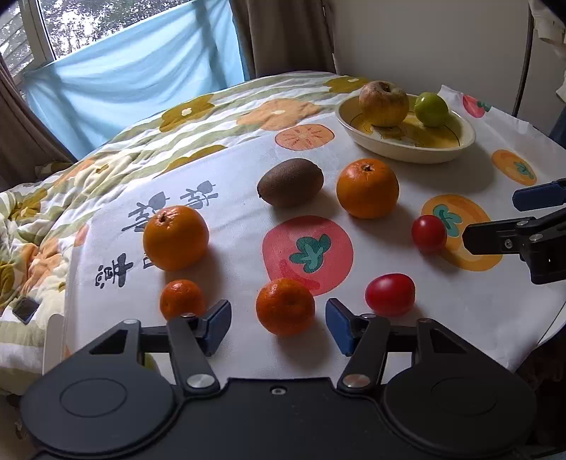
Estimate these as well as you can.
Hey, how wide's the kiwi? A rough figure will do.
2 inches
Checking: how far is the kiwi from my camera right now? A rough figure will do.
10 inches
